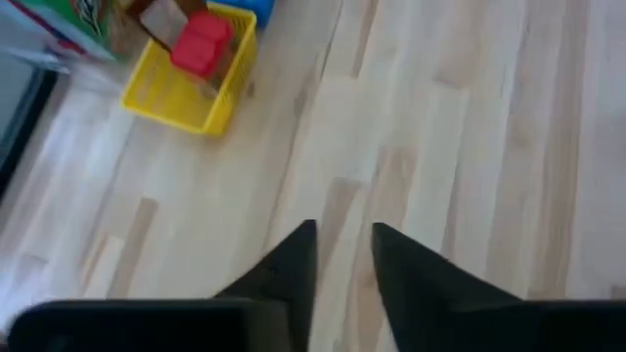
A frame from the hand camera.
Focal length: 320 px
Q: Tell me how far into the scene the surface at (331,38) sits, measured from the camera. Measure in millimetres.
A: 401 mm.
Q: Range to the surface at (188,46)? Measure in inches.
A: 12.5 in.
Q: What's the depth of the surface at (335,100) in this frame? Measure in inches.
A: 15.1 in.
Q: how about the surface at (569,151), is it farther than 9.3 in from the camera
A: Yes.
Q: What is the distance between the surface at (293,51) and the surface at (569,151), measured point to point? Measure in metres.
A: 0.337 m.
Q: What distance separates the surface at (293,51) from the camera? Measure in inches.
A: 15.8 in.
